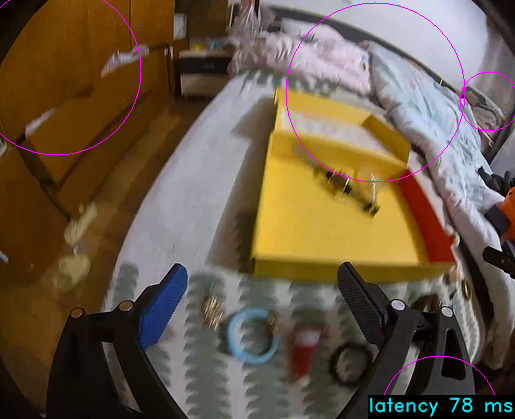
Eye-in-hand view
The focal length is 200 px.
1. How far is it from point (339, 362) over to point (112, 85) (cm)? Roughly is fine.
104 cm
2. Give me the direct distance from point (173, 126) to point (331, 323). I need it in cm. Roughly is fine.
132 cm
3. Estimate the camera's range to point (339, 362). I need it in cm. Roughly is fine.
18 cm
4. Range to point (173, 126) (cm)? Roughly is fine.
114 cm
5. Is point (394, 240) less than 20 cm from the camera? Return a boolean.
false
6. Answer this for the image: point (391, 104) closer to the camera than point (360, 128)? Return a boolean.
false
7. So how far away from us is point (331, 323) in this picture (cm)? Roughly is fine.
21 cm
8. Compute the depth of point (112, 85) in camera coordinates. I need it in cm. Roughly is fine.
53 cm
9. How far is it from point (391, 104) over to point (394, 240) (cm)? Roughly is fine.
74 cm
